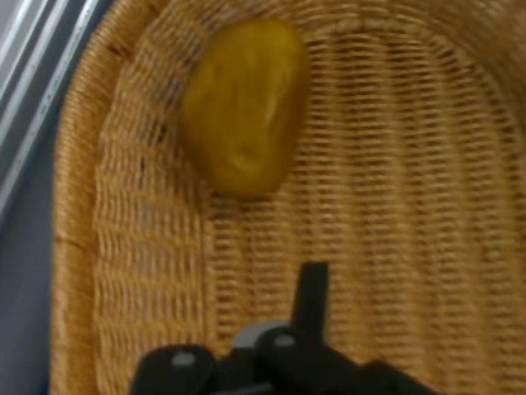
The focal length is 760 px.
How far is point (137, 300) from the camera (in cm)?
36.6
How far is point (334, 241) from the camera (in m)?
0.390
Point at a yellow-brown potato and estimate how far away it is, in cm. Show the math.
Pixel: (243, 124)
Endpoints: (218, 193), (268, 19)
Size in pixels = √((268 - 218)² + (193 - 19)²) = 181 px
Real size ≈ 9.0 cm
Distance = focal length · real size / size in pixels = 760 · 9.0 / 181 = 37.8 cm
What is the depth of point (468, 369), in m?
0.364
